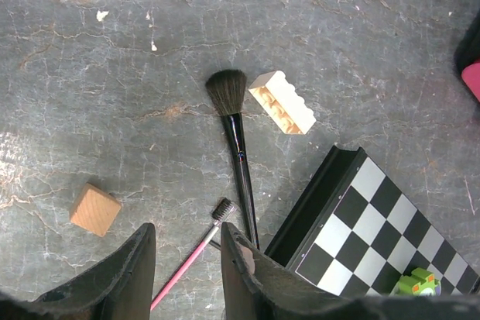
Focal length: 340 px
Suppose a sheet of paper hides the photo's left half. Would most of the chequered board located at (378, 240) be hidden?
no
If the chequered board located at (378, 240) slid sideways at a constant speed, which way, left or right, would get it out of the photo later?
left
